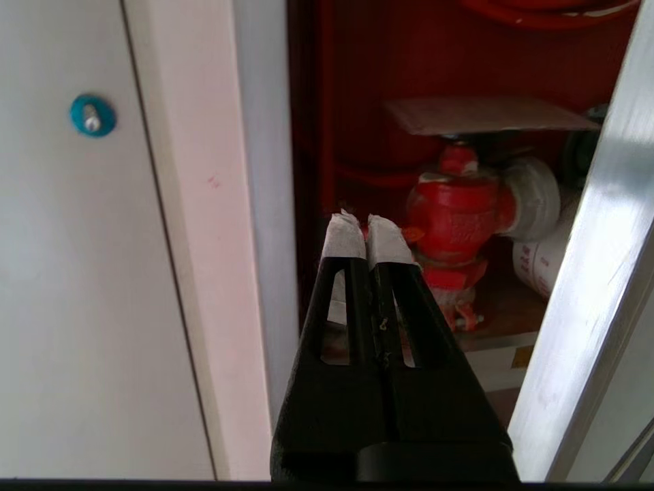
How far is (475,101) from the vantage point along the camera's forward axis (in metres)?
0.53

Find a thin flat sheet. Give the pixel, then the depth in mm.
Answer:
[488, 114], 475 mm

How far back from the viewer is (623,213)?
145 mm

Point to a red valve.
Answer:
(454, 211)

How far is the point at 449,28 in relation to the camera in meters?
0.51

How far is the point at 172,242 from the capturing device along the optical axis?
62.0 cm

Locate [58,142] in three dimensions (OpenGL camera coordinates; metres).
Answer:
(-0.334, 0.128, -0.539)

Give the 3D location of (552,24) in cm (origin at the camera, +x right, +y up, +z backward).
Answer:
(24.1, 23.7, -46.7)

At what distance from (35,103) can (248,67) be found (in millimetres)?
344

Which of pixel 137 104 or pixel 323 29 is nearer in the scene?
pixel 323 29

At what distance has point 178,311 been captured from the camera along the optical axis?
671mm

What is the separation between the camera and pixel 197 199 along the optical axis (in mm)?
567

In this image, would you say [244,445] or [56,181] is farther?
[244,445]

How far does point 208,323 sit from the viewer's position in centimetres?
64.6

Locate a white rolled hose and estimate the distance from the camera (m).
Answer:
(541, 256), 0.560 m

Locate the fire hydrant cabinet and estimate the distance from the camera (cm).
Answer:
(365,82), 52.4 cm

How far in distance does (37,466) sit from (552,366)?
889mm

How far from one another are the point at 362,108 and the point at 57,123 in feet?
1.22

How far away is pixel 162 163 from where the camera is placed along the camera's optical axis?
570mm

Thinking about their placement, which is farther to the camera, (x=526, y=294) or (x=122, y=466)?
(x=122, y=466)

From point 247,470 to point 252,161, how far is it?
25.74 inches
